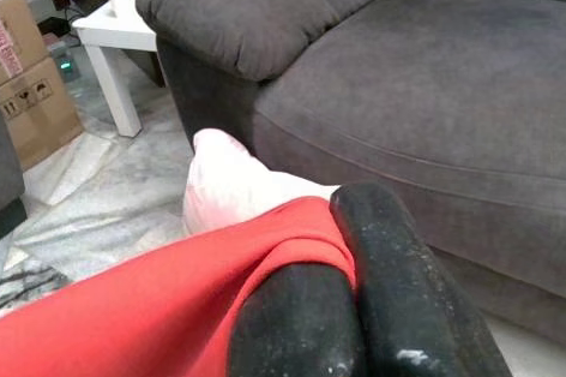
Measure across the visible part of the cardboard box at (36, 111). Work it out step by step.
Physical size ≈ 21.6 cm
Edges: (19, 76), (55, 150)
Size in the image = √((55 − 19)² + (150 − 76)²) = 82 px
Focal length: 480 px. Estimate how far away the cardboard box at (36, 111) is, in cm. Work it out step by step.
Depth = focal length × physical size / size in the image = 480 × 21.6 / 82 = 126.4 cm
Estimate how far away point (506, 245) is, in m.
0.671
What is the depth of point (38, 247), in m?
1.137
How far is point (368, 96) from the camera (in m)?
0.719
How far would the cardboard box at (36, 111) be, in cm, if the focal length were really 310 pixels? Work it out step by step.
Depth = focal length × physical size / size in the image = 310 × 21.6 / 82 = 81.7 cm
